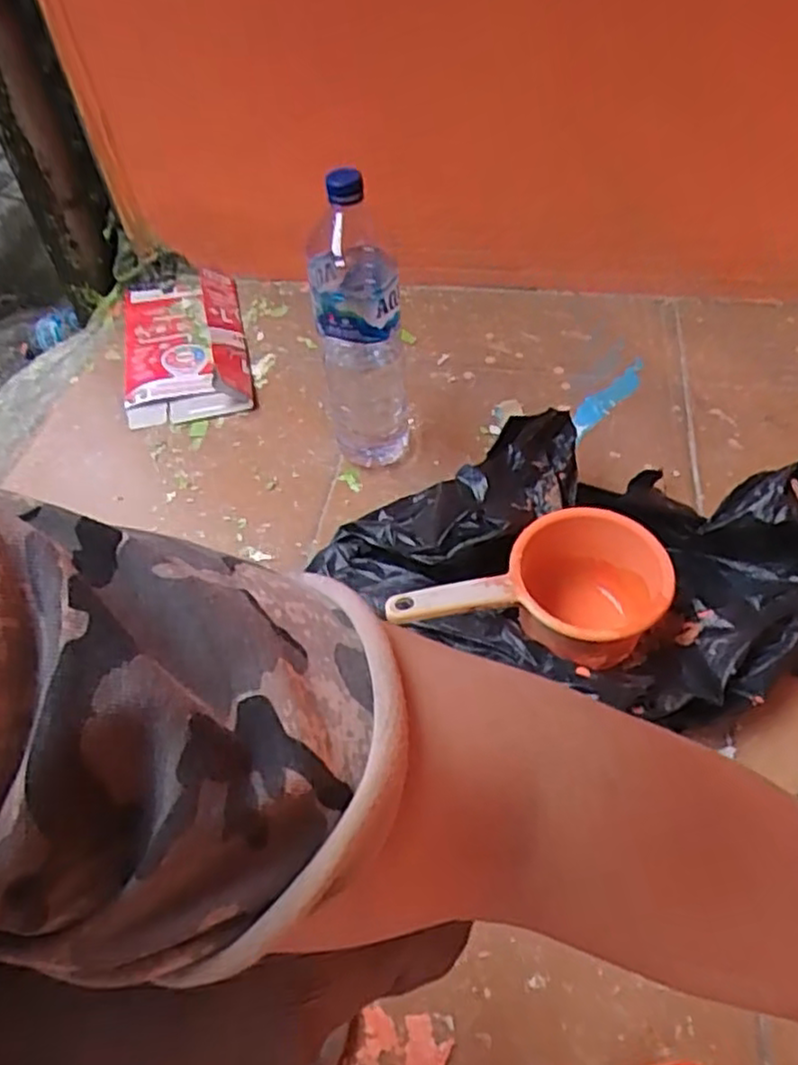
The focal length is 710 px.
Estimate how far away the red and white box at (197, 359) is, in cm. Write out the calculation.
Edges: (187, 273), (187, 423)
Physical span: about 20.6 cm
Apparent span = 423 - 273 = 150 px
Depth = focal length * physical span / apparent span = 710 * 20.6 / 150 = 97.5 cm
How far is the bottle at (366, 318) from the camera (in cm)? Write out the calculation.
Edges: (337, 167), (379, 467)
Physical span: about 30.8 cm
Apparent span = sqrt((379 - 337)^2 + (467 - 167)^2) = 303 px
Depth = focal length * physical span / apparent span = 710 * 30.8 / 303 = 72.2 cm
